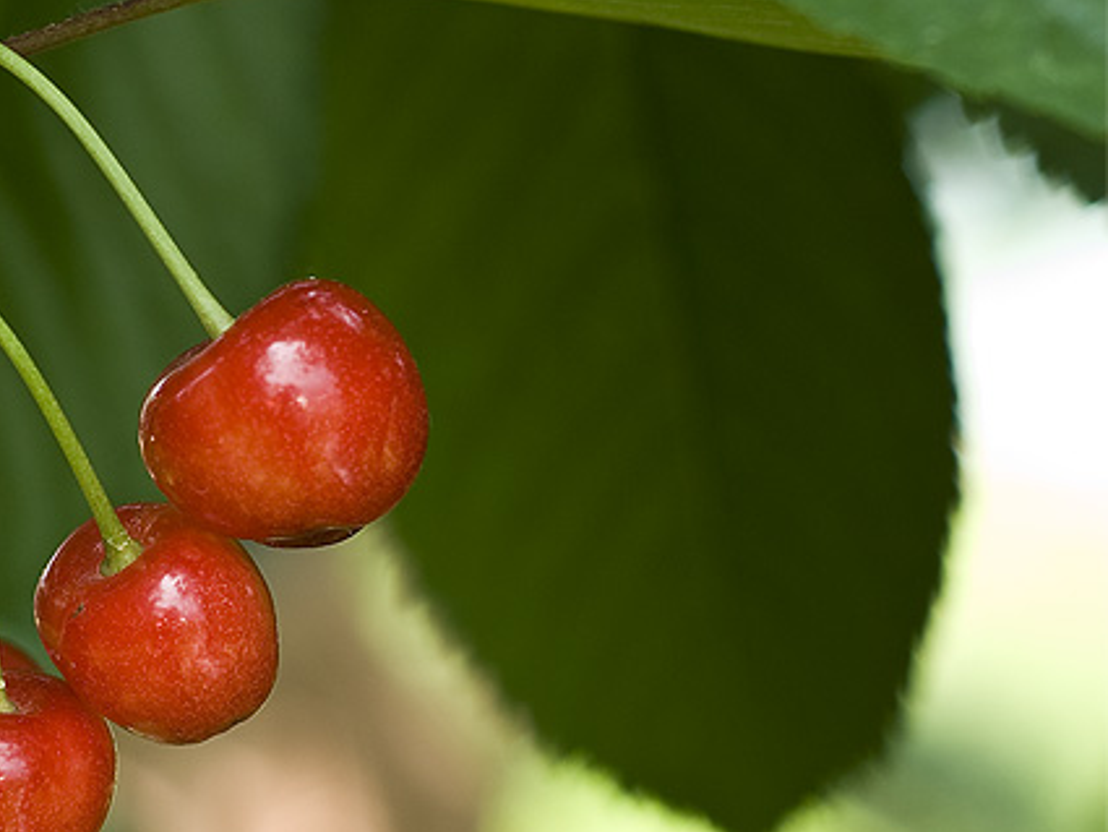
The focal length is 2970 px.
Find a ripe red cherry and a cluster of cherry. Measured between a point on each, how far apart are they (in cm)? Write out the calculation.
Ripe red cherry: pixel (290, 421), depth ≈ 20.9 cm
Cluster of cherry: pixel (136, 603), depth ≈ 21.7 cm
Difference across the image ≈ 1.7 cm
Depth difference = 21.7 − 20.9 = 0.8 cm
Total distance = √(difference across the image² + depth difference²) = √(1.7² + 0.8²) = 1.9 cm
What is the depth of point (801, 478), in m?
0.318
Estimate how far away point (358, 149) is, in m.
0.317
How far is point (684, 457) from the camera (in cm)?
32.2
